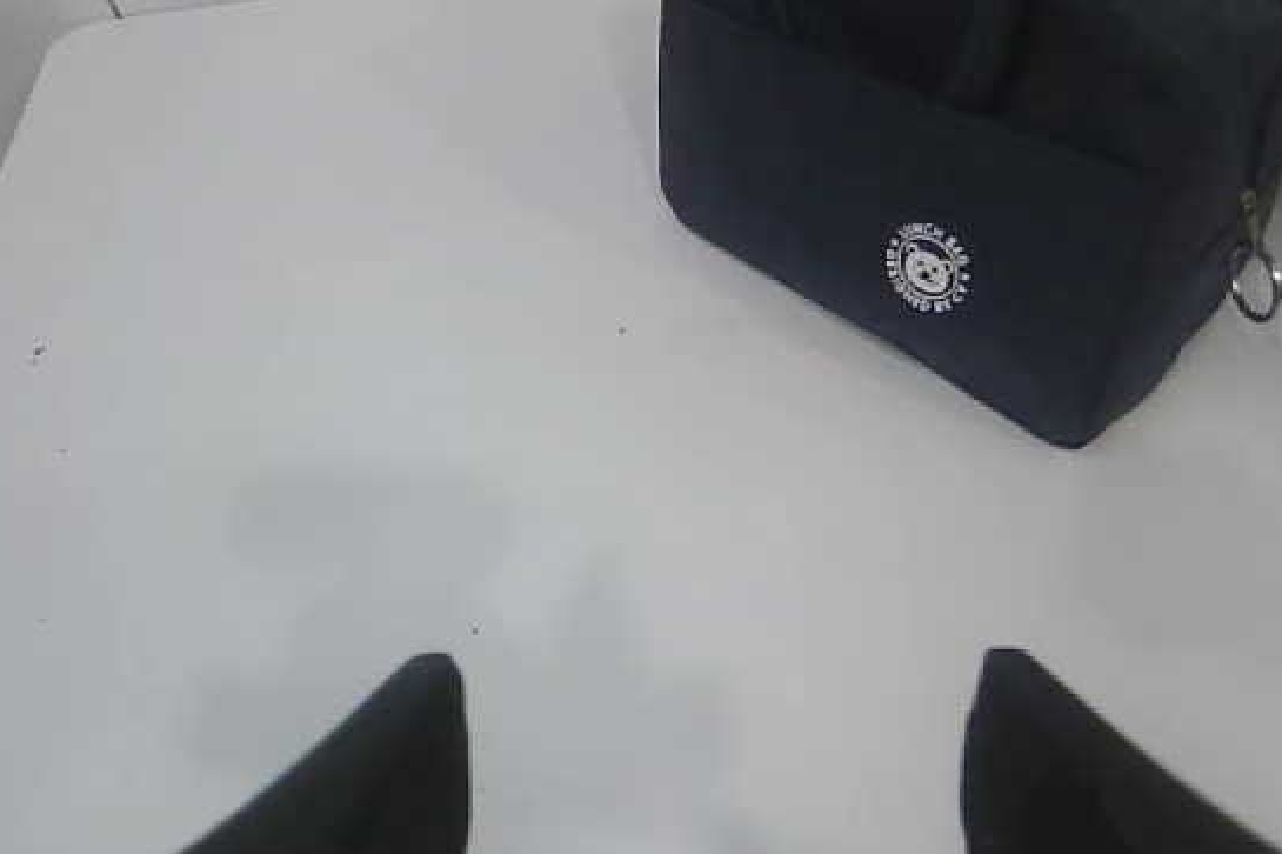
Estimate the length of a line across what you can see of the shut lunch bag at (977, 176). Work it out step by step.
True span ≈ 23.4 cm
Endpoints: (659, 176), (1278, 176)
Apparent span = 1278 - 659 = 619 px
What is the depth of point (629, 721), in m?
0.37
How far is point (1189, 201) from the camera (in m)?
0.35
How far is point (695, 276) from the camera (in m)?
0.49
